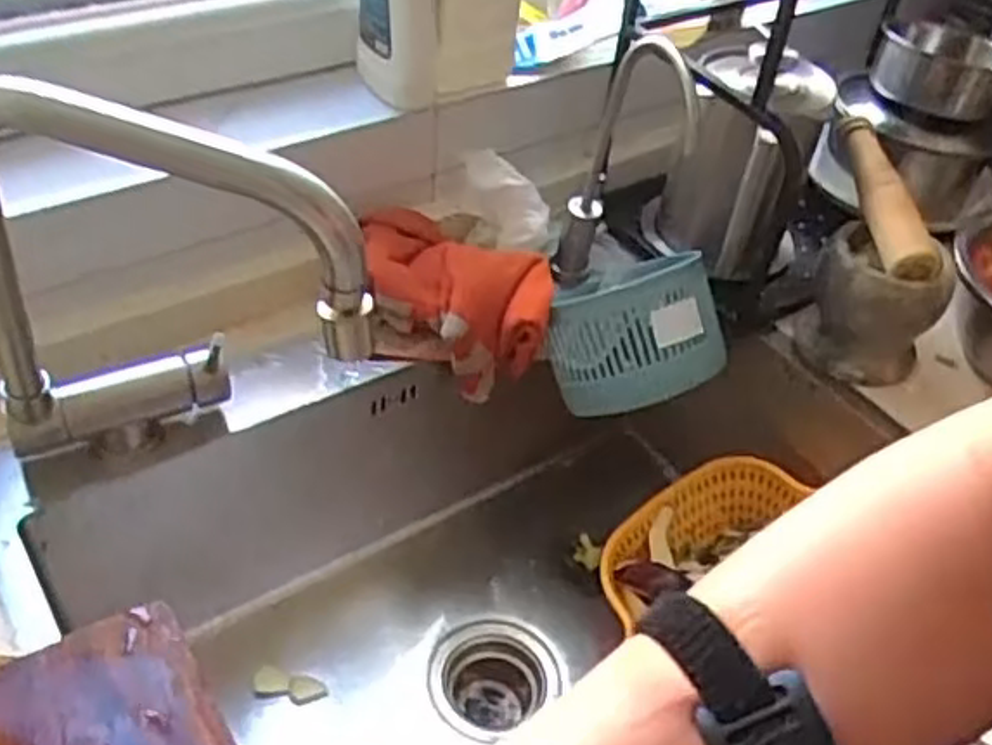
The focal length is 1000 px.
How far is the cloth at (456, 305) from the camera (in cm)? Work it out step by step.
Opposite edges: (361, 220), (538, 356)
Physical size ≈ 18.6 cm
Apparent size = √((538 − 361)² + (356 − 220)²) = 223 px
Depth = focal length × physical size ÷ apparent size = 1000 × 18.6 ÷ 223 = 83.4 cm
